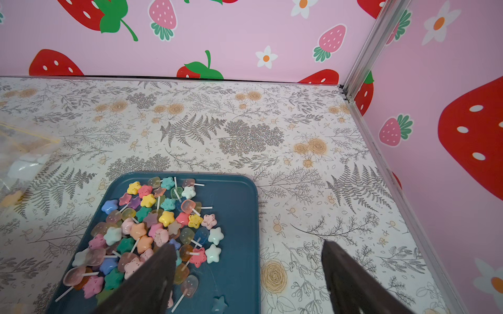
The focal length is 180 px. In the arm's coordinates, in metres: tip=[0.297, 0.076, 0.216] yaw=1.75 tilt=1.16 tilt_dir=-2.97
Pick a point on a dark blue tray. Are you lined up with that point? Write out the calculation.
Dark blue tray: pixel (229, 278)
Where the gripper would land if lowered straight down: (244, 289)
Error right in the image ~ -0.022 m
Error up in the image ~ 0.012 m
Image right, in the arm's axes = (cos(yaw), sin(yaw)) = (cos(1.75), sin(1.75)) = (-0.178, 0.984)
Image up, in the arm's axes = (-sin(yaw), cos(yaw)) = (-0.984, -0.178)
Move = error right * image right + error up * image up = -0.022 * (-0.178, 0.984) + 0.012 * (-0.984, -0.178) = (-0.008, -0.024) m
Goal = tip + move = (0.297, 0.076) + (-0.008, -0.024) = (0.289, 0.052) m
Distance to move = sqrt((-0.008)**2 + (-0.024)**2) = 0.025 m
Lined up (within 0.02 m)? 0.025 >= 0.02, so no
